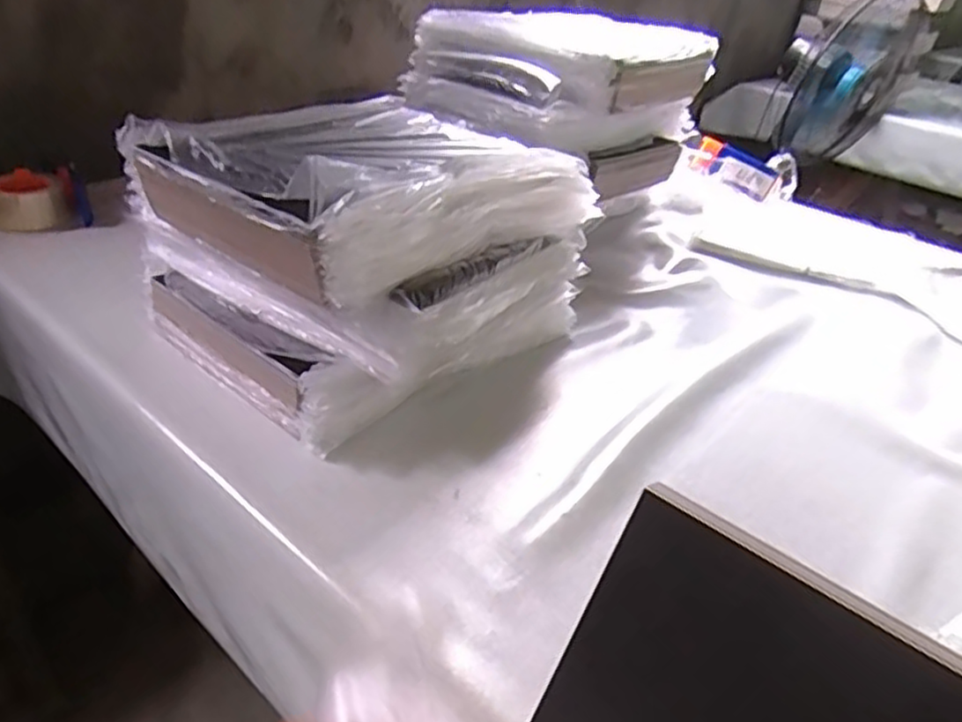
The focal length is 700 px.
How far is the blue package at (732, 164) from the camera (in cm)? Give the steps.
Edges: (684, 142), (779, 187)
True size ≈ 18.6 cm
Size in the image = √((779 - 684)² + (187 - 142)²) = 105 px
Distance from the camera = focal length × true size / size in the image = 700 × 18.6 / 105 = 124.0 cm
